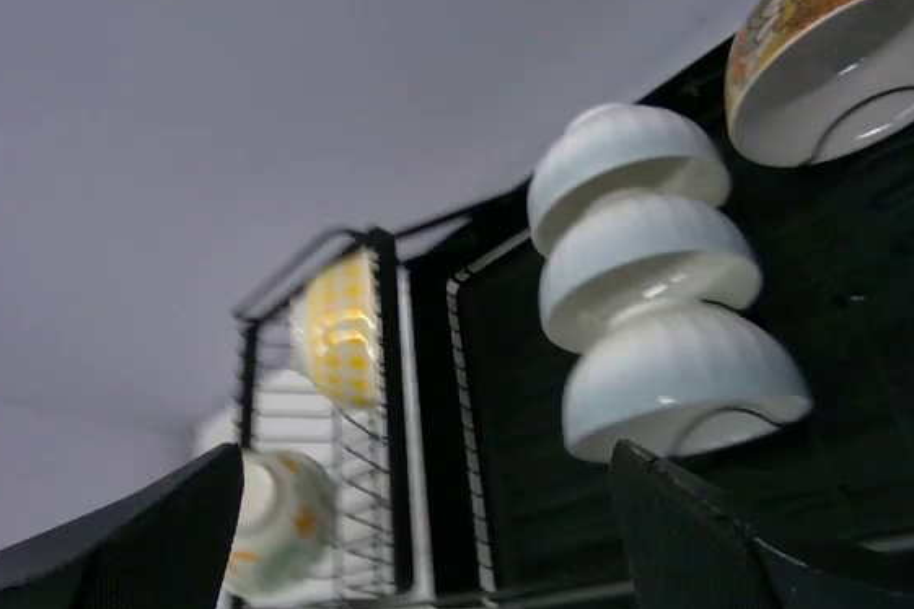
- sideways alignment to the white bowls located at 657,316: Right 4.2 inches.
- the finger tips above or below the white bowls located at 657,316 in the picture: Below.
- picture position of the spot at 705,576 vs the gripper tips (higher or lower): Lower.
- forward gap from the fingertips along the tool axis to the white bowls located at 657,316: 5.1 inches.
